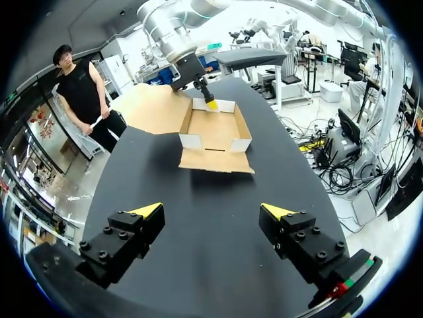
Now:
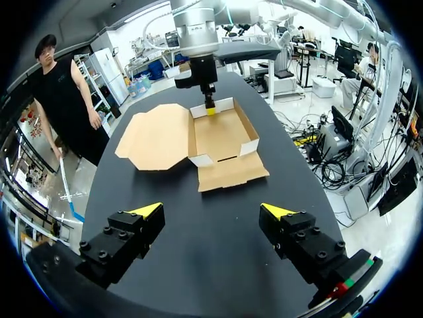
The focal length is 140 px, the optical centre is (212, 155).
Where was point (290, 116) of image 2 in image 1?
[298, 122]
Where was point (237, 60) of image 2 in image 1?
[244, 66]
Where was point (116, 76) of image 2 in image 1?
[126, 83]
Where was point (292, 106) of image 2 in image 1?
[300, 111]
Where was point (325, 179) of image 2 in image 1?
[333, 184]
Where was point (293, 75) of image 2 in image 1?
[300, 80]
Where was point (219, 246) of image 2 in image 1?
[213, 244]
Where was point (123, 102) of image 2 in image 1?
hidden
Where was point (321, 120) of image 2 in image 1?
[329, 125]
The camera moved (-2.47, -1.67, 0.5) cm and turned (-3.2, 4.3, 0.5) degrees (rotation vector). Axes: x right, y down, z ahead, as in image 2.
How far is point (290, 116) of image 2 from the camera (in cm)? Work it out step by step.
In image 1: (298, 122)
Lens distortion: too large to triangulate
Depth ≈ 145.1 cm
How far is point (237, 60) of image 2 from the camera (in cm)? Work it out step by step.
In image 1: (244, 66)
Lens distortion: too large to triangulate
Depth ≈ 111.2 cm
